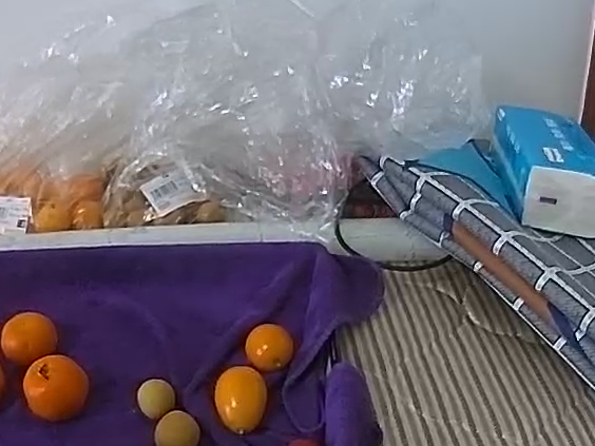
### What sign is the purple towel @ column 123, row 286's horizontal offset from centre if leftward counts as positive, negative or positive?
positive

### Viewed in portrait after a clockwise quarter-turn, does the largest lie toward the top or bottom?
top

